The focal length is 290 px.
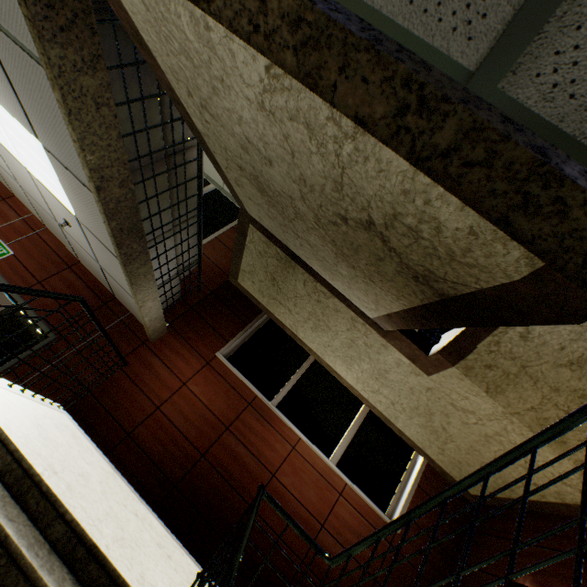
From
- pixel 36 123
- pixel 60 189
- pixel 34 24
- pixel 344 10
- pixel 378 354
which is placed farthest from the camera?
pixel 378 354

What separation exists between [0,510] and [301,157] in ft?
8.88

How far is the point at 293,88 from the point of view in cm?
111

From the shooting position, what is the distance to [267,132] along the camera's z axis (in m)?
1.51

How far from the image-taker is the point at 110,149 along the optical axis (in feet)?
6.97

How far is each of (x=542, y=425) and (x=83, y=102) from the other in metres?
5.11

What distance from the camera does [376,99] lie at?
675 mm

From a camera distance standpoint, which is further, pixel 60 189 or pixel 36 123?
pixel 60 189

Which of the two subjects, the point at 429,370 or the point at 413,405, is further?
the point at 413,405

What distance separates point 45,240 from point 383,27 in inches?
265

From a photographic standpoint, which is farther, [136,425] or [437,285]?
[136,425]

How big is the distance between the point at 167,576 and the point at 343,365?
11.4 ft

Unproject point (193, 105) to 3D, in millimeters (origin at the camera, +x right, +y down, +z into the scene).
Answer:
(-695, -1304, 2031)

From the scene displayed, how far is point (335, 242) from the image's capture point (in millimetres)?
2234

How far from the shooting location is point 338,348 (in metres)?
4.93

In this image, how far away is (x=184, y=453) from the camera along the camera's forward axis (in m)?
4.36

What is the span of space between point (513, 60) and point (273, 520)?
208 inches

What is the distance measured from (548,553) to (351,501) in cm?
246

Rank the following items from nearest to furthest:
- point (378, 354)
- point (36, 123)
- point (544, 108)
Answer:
point (544, 108)
point (36, 123)
point (378, 354)

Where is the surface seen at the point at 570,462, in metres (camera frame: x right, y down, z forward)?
(3.10, 1.90, 3.29)

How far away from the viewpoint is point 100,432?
421 centimetres

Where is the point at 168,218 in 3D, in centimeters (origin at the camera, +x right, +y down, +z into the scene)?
(-157, -94, 369)

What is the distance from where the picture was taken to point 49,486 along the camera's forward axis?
204cm
